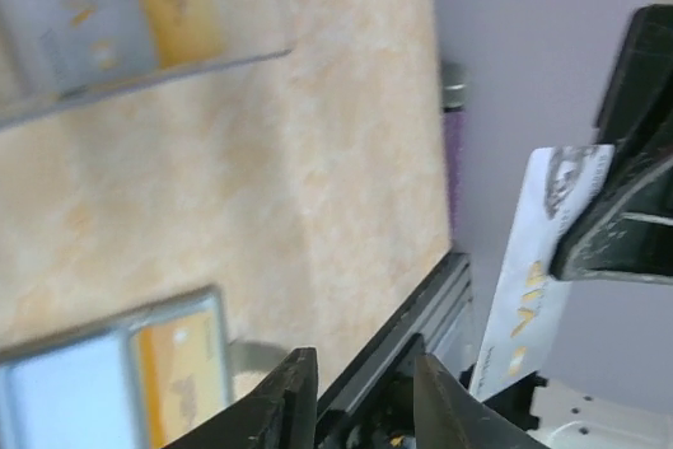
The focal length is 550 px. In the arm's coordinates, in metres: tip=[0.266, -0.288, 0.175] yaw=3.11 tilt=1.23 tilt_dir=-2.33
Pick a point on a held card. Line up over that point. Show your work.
Held card: at (526, 289)
Where the gripper would land: (7, 324)
Offset right in the image ≈ 0.048 m
Offset up in the image ≈ 0.020 m
Image right, in the arm's axes = (cos(yaw), sin(yaw)) = (cos(3.11), sin(3.11)) = (-1.000, 0.032)
Image up, in the arm's axes = (-sin(yaw), cos(yaw)) = (-0.032, -1.000)
Move = offset right × image right + offset up × image up = 0.048 × (-1.000, 0.032) + 0.020 × (-0.032, -1.000) = (-0.049, -0.018) m
New position = tip + move = (0.266, -0.288) + (-0.049, -0.018) = (0.217, -0.306) m
Distance to move = √((-0.049)² + (-0.018)²) = 0.052 m
Lined up before moving (within 0.02 m)? 0.052 ≥ 0.02, so no
